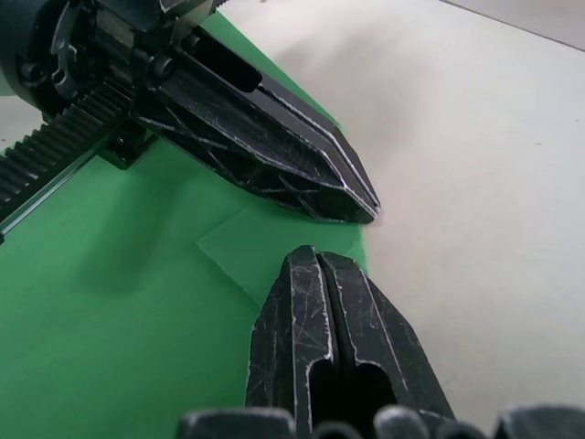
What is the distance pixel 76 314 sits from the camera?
105 mm

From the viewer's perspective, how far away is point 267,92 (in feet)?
0.336

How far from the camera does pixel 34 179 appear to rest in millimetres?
90

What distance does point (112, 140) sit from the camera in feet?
0.360

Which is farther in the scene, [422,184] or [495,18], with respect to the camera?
[495,18]

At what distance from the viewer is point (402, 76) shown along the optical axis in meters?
0.160

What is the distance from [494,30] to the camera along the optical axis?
17.8 centimetres

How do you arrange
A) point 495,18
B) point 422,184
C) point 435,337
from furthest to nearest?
point 495,18 → point 422,184 → point 435,337

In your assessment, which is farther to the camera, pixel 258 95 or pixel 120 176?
pixel 120 176

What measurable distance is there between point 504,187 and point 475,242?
0.087 ft

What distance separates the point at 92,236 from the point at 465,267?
119 millimetres

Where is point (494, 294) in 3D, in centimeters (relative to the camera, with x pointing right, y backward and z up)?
(5.8, -10.1, -2.2)

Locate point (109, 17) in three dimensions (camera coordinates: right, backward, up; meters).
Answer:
(-0.047, -0.090, 0.051)

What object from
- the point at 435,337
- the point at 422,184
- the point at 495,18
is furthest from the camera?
the point at 495,18

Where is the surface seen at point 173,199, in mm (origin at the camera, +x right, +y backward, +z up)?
(-41, -123, 6)

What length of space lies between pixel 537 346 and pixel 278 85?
10.1 centimetres

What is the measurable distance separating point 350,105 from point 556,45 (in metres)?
0.110

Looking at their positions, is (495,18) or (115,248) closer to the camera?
(115,248)

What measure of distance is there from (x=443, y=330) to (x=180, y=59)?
0.336 feet

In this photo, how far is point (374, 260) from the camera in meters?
0.110

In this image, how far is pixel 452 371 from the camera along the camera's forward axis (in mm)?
91

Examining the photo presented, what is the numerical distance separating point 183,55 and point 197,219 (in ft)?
0.163

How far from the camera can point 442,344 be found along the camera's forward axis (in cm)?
9.5
